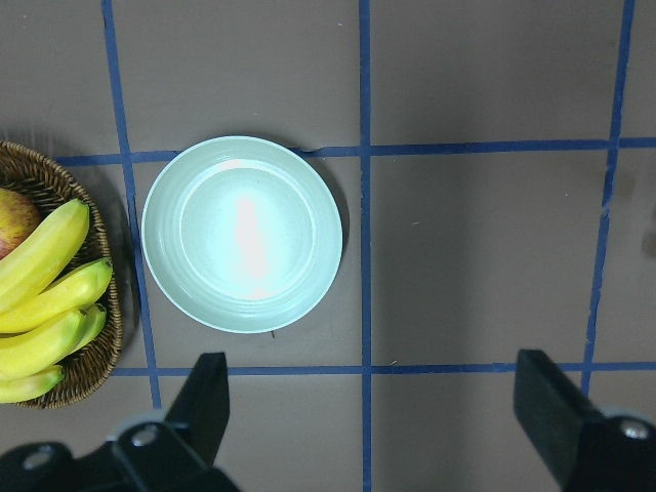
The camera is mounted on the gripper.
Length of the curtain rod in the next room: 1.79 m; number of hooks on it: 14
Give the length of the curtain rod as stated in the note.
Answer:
The curtain rod is 1.79 m long.
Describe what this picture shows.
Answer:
A robot gripper's two black fingers reach over a grey surface with blue grid lines, where a pale green plate lies next to a wicker basket holding bananas and a reddish-yellow fruit.
Need depth of the pale mint plate at <243, 234> from the camera. Report lengths in centimeters.
Answer:
Approximately 48.4 cm.
How far from the pale mint plate at <243, 234> is the spot at pixel <69, 265>? Report lengths in centimeters.
Answer:
Approximately 18.0 cm.
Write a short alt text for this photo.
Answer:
A pale green plate sits beside a basket of fruit on a grey surface marked with a grid of blue lines.
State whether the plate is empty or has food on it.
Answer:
Empty
How far would I have to move to get from the spot at pixel <270, 265> to the spot at pixel <329, 68> in a straight line? Report lengths in centimeters.
Answer:
Approximately 20.1 cm.
Next, the distance between the spot at pixel <196, 277> and the spot at pixel <88, 300>. Report lengths in centimeters.
Answer:
Approximately 10.0 cm.
